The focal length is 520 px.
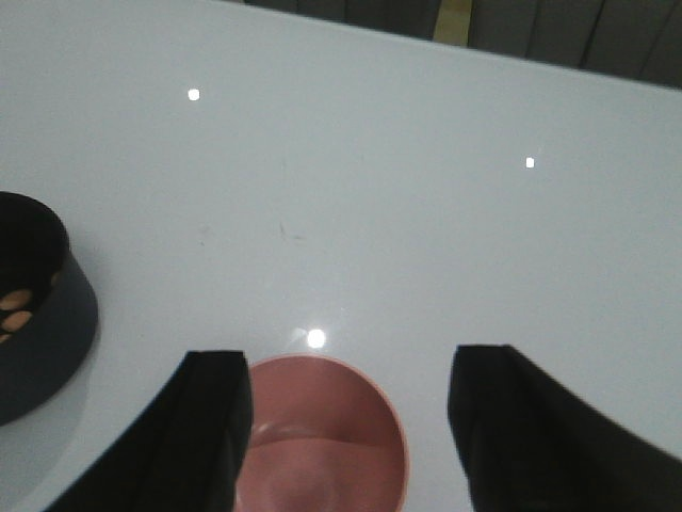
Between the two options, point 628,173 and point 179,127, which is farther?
point 179,127

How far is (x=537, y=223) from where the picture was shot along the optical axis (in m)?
0.526

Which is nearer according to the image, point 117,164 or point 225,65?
point 117,164

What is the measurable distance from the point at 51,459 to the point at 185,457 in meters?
0.359

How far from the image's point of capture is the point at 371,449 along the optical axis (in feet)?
1.144

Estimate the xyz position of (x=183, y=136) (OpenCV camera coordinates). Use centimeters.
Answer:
(-18.1, -12.7, 61.9)

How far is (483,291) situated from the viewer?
1.539 feet

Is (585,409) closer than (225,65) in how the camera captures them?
Yes

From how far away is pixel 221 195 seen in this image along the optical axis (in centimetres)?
55.1

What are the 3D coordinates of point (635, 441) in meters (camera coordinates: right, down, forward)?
(0.044, 0.029, 0.078)

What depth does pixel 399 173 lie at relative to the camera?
0.576 meters

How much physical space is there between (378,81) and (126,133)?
323 mm

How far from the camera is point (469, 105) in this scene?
66.2cm

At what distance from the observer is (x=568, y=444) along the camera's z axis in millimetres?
79

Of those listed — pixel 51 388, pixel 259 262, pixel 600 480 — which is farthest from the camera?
pixel 259 262

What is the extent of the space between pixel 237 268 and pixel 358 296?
0.116m

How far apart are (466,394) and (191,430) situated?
0.166 ft

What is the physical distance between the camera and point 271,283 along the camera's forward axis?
47.4 centimetres

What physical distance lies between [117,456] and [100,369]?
0.376 meters

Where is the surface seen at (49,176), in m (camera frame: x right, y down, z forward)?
(-0.310, -0.072, 0.569)

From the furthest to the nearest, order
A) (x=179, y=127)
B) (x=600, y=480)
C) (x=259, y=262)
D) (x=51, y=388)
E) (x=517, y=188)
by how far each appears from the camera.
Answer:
(x=179, y=127) → (x=517, y=188) → (x=259, y=262) → (x=51, y=388) → (x=600, y=480)

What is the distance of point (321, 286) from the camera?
1.548 ft

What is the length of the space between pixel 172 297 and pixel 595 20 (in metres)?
0.983
